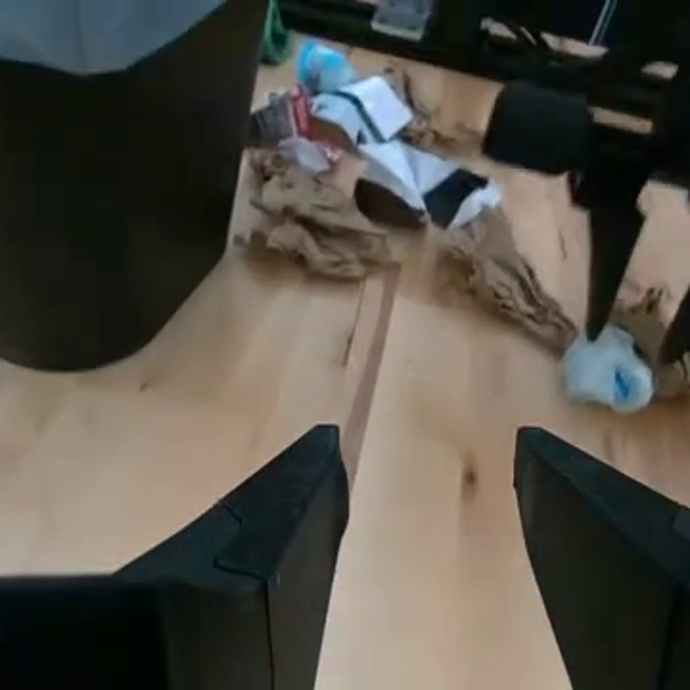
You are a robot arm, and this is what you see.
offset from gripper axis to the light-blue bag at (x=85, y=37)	8.7 centimetres to the left / 7.8 centimetres up.
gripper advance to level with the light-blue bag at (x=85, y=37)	8.4 centimetres.
